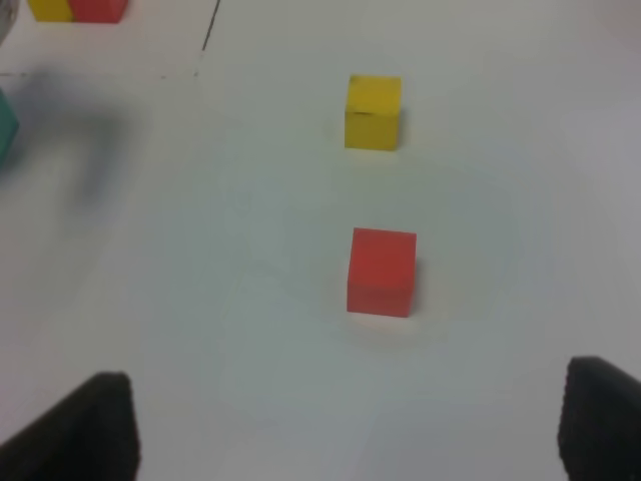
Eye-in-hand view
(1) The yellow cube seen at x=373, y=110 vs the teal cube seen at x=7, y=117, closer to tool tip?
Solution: the yellow cube
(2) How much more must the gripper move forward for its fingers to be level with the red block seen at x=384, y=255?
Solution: 24.4 centimetres
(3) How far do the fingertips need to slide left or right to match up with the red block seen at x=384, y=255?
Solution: right: 4.3 centimetres
